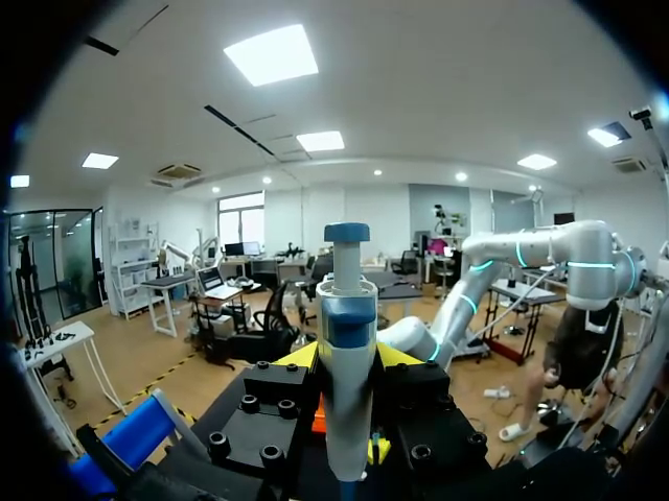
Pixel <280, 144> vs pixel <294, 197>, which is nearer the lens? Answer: pixel <280, 144>
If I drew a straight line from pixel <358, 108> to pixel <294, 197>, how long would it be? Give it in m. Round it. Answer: 3.6 m
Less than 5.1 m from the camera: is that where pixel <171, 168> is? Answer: yep
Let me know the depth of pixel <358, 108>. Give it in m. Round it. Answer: 2.0 m
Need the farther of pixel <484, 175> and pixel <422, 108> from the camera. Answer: pixel <484, 175>
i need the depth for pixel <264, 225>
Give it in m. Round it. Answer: 5.4 m
